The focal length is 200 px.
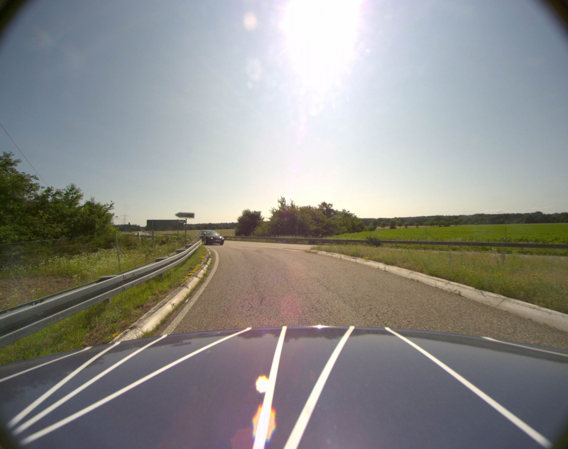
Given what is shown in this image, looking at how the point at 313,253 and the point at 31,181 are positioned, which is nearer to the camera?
the point at 313,253

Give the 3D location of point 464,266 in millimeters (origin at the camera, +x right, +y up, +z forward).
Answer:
(5260, -1179, 5846)

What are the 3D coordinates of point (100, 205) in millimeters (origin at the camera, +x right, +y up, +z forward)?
(-15985, 1809, 17246)

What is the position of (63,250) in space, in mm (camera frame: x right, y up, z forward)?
(-14613, -1559, 13148)

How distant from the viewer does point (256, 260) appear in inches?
375

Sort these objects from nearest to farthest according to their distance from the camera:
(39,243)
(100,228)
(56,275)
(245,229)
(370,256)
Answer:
(370,256) → (56,275) → (39,243) → (100,228) → (245,229)

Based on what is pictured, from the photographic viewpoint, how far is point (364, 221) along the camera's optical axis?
64461 mm

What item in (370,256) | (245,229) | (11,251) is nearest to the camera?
(370,256)

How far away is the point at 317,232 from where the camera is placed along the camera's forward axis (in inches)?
1535

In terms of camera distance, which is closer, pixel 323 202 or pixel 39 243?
pixel 39 243

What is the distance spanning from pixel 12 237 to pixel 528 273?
2267 centimetres

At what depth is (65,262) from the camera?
493 inches

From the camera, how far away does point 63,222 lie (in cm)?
1570

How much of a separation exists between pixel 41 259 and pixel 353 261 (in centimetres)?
1705

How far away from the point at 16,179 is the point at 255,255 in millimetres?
16083

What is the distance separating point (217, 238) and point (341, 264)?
13.4 m

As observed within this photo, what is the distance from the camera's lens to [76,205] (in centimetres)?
1673

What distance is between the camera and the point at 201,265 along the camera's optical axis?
8.00m

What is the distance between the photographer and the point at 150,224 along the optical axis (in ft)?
49.4

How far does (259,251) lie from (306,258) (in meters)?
4.57

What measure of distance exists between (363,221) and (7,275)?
67630mm

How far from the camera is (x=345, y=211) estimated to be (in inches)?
2441
